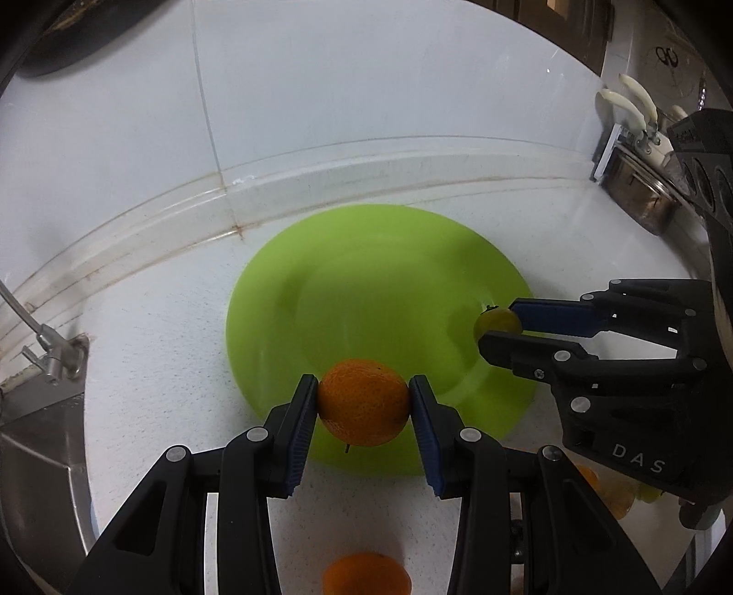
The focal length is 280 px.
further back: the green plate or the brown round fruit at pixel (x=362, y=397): the green plate
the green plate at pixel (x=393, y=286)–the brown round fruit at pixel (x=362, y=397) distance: 5 inches
